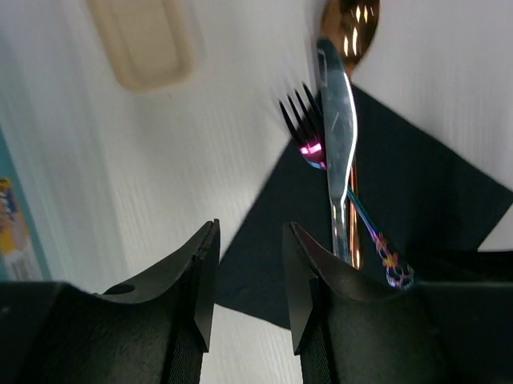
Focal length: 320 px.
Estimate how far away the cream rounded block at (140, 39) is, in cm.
20.7
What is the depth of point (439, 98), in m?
0.234
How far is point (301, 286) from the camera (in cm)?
10.3
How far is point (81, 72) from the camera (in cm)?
20.3
